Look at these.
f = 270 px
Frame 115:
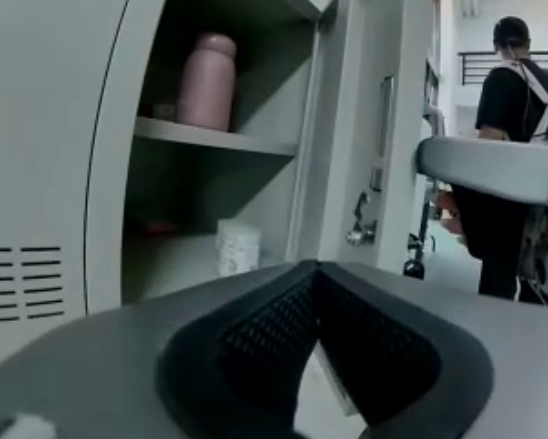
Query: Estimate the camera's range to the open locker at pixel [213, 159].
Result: Roughly 594 millimetres.
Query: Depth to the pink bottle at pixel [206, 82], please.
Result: Close to 333 millimetres.
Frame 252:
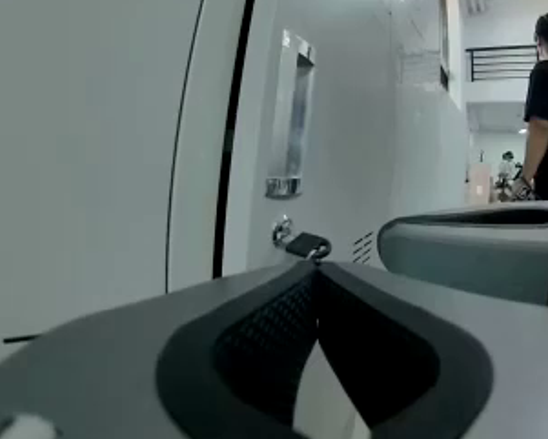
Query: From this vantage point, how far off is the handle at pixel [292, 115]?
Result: About 193 millimetres.
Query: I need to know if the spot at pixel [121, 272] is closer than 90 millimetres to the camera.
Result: no
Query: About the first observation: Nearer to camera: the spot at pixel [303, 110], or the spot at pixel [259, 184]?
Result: The spot at pixel [303, 110] is closest.
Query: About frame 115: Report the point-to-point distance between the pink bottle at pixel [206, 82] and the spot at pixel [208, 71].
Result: About 15 millimetres apart.
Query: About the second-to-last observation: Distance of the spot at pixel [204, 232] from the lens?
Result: Approximately 607 millimetres.
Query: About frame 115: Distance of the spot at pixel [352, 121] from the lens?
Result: Maybe 255 millimetres.
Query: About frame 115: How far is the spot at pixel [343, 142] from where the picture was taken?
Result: That's 261 millimetres.
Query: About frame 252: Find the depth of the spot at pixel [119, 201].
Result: Its depth is about 129 millimetres.
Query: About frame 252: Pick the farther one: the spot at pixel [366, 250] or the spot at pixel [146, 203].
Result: The spot at pixel [366, 250] is the farther one.
